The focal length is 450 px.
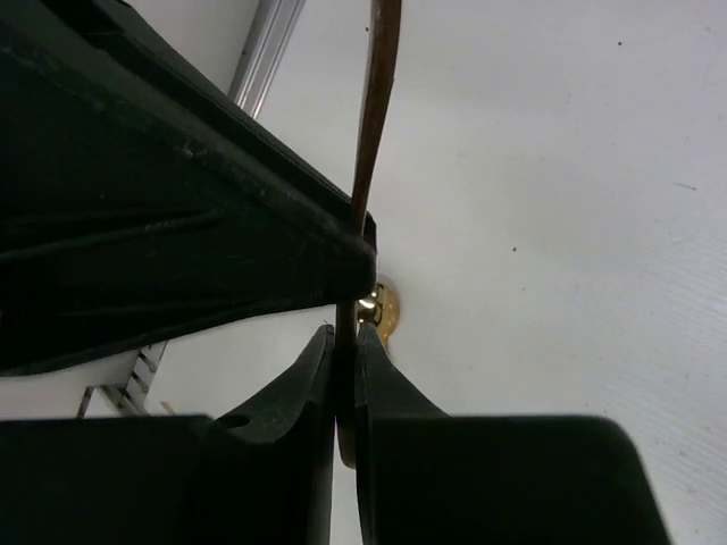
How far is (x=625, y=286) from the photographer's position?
27.9cm

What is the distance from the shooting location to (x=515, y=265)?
31.8 centimetres

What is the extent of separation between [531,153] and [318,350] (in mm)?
266

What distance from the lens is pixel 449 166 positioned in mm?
355

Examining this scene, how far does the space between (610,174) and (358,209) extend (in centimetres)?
25.3

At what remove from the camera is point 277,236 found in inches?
3.56

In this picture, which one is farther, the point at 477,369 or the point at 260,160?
the point at 477,369

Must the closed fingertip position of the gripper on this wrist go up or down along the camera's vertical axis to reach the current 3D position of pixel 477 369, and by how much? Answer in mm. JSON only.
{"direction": "down", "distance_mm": 49}

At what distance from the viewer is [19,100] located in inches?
2.73

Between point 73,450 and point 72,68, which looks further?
point 72,68

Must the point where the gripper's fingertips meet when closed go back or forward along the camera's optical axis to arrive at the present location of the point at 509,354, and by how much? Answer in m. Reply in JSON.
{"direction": "forward", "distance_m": 0.164}

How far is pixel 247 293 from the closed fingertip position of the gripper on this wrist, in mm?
59

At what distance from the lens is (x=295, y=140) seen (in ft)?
1.48

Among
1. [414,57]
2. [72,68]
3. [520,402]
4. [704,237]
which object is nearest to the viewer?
[72,68]

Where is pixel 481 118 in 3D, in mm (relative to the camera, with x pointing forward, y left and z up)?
(345, -89, 121)

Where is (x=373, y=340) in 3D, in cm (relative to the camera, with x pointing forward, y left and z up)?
(12.5, -0.2, -1.8)

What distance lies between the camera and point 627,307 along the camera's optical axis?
277mm

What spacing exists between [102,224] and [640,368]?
29.3 cm

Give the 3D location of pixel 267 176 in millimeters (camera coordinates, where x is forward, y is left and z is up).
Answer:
(88, 19, 19)

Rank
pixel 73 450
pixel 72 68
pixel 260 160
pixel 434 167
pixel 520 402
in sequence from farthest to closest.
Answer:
pixel 434 167
pixel 520 402
pixel 260 160
pixel 72 68
pixel 73 450

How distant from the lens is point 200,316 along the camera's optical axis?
0.09 meters

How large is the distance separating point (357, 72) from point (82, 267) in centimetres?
38.5

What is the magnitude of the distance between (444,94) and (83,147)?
33.5cm

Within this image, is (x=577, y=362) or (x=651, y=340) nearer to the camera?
(x=651, y=340)

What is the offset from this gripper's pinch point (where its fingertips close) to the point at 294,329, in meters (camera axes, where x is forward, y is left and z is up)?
(0.273, 0.061, -0.032)

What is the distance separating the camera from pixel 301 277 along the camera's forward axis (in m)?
0.10

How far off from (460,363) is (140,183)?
0.943 ft
